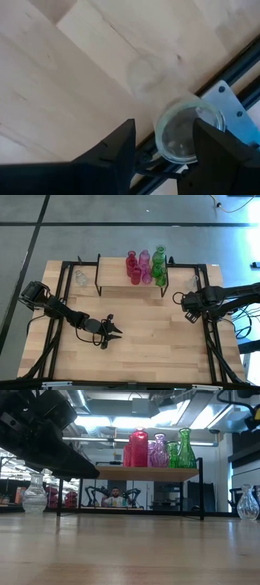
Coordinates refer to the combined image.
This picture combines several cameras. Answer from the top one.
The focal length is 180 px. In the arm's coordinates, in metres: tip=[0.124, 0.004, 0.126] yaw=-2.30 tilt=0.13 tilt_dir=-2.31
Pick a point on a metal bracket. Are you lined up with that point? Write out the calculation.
Metal bracket: pixel (229, 105)
Spot straight below the gripper: (145, 75)
Offset right in the picture ~ 0.120 m
Offset up in the picture ~ -0.044 m
Picture right, in the arm's axes = (cos(yaw), sin(yaw)) = (cos(-2.30), sin(-2.30)) = (-0.666, -0.746)
Picture up, in the arm's axes = (-sin(yaw), cos(yaw)) = (0.746, -0.666)
Move = offset right * picture right + offset up * picture up = 0.120 * (-0.666, -0.746) + (-0.044) * (0.746, -0.666) = (-0.113, -0.060) m
Goal = tip + move = (0.124, 0.004) + (-0.113, -0.060) = (0.011, -0.056) m
Distance to move = sqrt((-0.113)**2 + (-0.060)**2) = 0.128 m
Lined up (within 0.02 m)? 0.128 >= 0.02, so no
